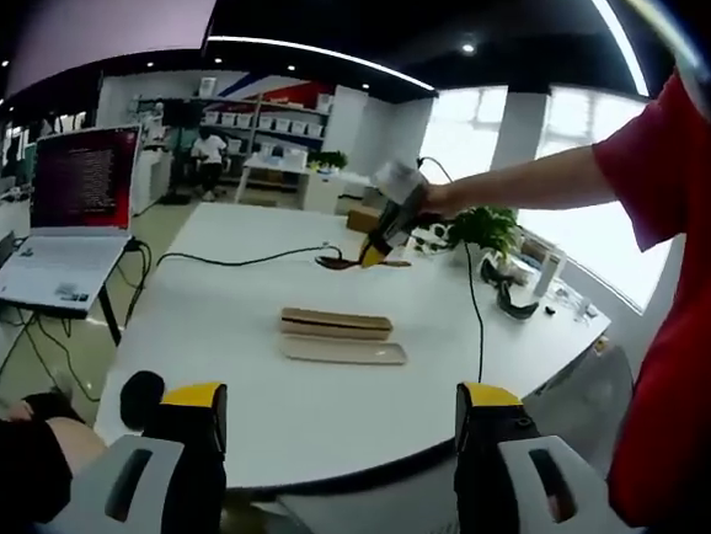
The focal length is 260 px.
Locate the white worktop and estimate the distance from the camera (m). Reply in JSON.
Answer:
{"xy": [249, 375], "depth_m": 0.365}

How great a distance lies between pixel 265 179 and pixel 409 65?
11.846 feet

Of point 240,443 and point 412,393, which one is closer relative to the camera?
point 240,443

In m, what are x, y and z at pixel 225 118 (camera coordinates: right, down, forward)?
(-2.844, -3.269, 4.546)

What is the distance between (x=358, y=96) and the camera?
5.228 metres

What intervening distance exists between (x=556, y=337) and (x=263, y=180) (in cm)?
525.7

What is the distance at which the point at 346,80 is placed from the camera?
504.3 cm

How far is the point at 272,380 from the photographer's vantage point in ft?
1.216

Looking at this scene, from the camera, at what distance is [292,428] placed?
0.993 ft

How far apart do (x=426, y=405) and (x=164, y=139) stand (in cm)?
504.5

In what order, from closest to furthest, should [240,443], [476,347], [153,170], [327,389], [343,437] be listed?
[240,443], [343,437], [327,389], [476,347], [153,170]

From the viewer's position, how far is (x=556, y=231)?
206.3 centimetres

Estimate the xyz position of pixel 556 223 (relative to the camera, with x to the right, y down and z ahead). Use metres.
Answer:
(2.062, -0.448, 2.057)

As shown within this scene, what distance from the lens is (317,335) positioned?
1.627 ft

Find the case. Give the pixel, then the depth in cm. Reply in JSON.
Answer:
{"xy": [340, 331], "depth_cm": 50.6}

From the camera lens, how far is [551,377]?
511mm

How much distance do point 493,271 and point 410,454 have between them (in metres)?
0.947

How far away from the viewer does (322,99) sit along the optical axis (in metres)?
5.068

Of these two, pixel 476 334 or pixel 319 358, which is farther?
pixel 476 334
